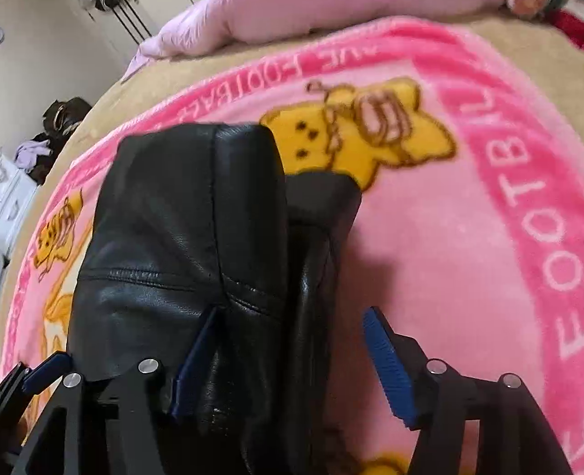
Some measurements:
Distance of pixel [416, 178] from the lens, in cm?

~21.1 centimetres

which is nearer, pixel [133, 65] or pixel [140, 122]

pixel [140, 122]

Looking at this photo, what's the depth of pixel [95, 313], in cm?

~14.9 centimetres

Give me the depth of pixel [406, 243]. In cm, please.

~18.9 centimetres

Need the farther of pixel [122, 42] and pixel [203, 303] from the camera.

pixel [122, 42]

